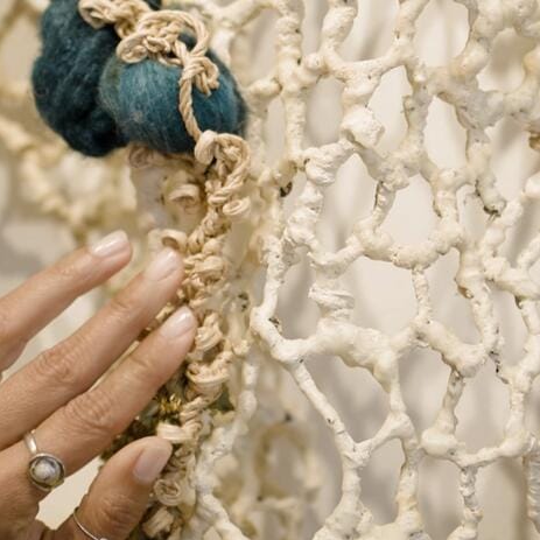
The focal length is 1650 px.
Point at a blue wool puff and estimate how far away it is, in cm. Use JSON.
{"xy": [160, 104], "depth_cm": 61.3}
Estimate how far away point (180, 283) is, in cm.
63.2
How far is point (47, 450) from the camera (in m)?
0.64
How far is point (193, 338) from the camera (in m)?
0.63
